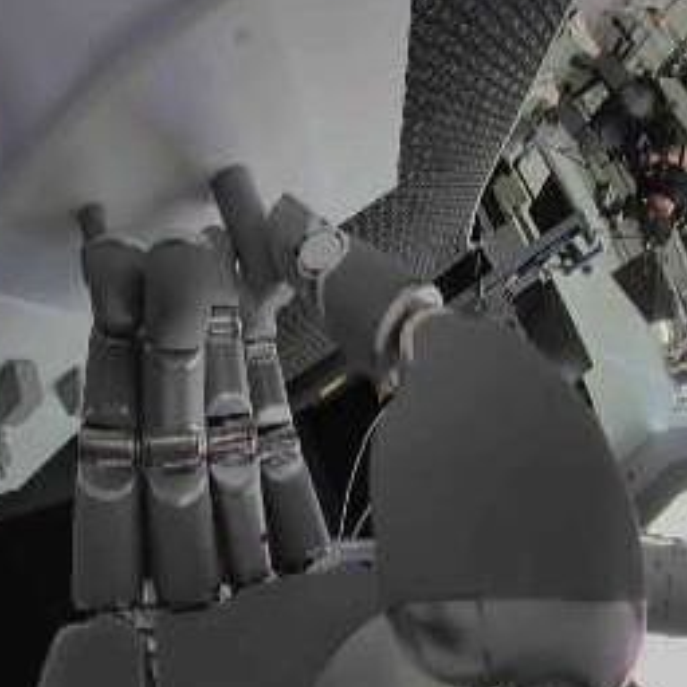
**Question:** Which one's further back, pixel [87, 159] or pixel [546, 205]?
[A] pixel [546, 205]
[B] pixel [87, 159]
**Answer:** A

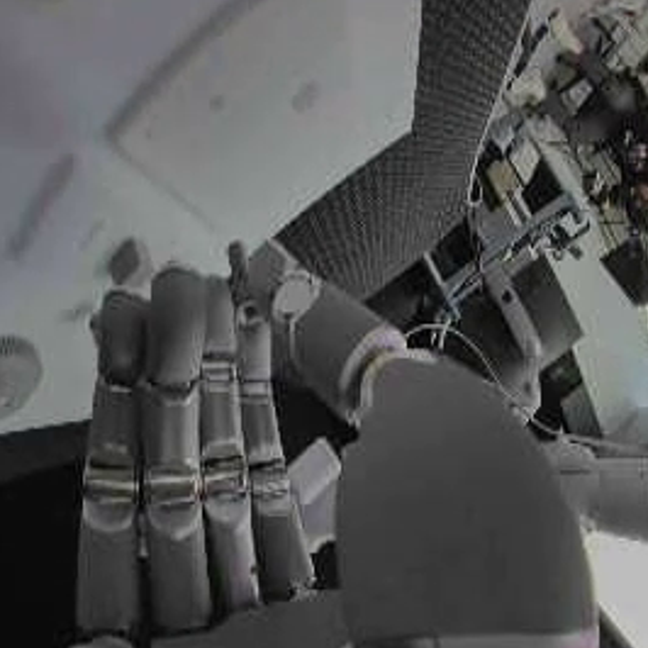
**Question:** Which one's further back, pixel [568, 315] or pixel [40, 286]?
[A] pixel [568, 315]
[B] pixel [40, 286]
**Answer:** A

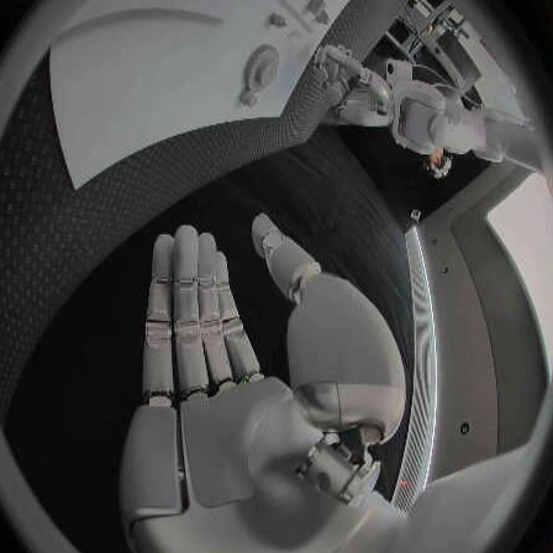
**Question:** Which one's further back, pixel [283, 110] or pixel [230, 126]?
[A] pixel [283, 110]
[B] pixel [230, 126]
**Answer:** A

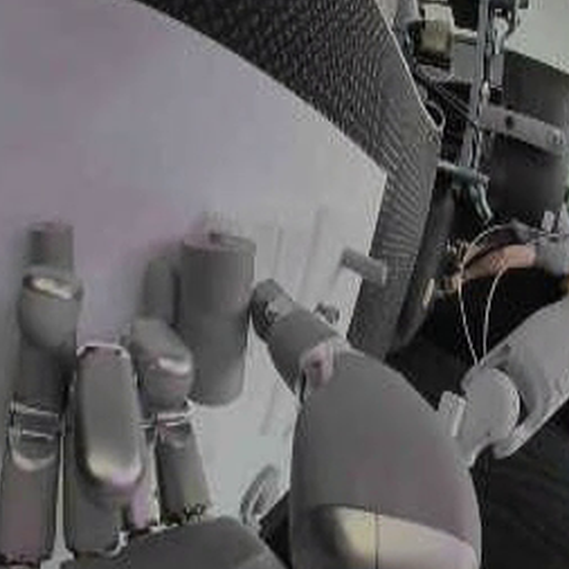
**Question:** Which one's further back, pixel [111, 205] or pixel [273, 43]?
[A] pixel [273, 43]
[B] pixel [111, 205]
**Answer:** A

